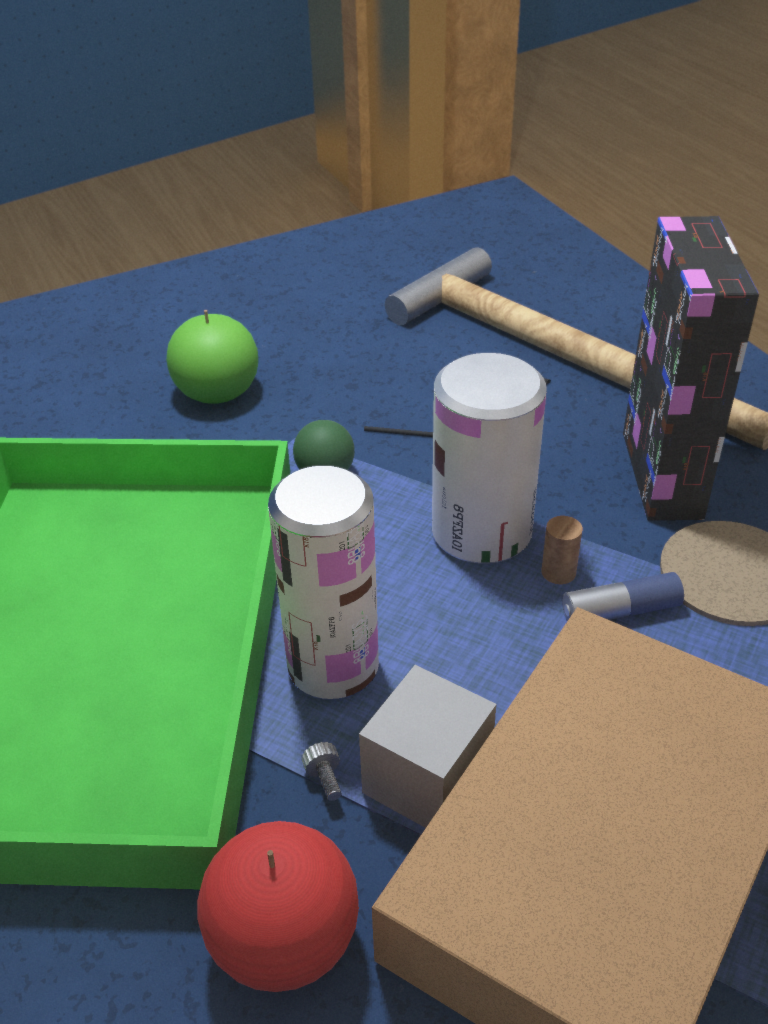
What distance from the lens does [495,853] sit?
481mm

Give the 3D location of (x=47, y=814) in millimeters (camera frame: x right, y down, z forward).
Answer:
(-173, 156, 555)

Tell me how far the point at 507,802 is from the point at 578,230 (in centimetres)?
67.7

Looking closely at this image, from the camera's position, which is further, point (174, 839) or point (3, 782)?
point (3, 782)

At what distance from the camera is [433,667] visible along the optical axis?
62.7cm

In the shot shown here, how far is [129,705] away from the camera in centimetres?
60.7

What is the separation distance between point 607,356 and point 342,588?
37.3cm

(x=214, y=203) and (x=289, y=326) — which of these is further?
(x=214, y=203)

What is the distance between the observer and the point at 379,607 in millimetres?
664

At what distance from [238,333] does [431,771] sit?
1.326 ft

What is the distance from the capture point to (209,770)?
1.881 feet

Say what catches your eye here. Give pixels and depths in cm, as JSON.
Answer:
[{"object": "block", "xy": [422, 743], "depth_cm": 52.6}, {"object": "box", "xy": [687, 364], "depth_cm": 63.7}]

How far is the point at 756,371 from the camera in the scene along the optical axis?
84.8 centimetres

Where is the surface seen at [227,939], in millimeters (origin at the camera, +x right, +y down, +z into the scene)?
(-66, 181, 455)

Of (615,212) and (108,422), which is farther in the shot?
(615,212)

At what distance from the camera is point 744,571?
2.217 feet

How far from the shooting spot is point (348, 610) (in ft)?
1.841

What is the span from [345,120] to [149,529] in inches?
85.85
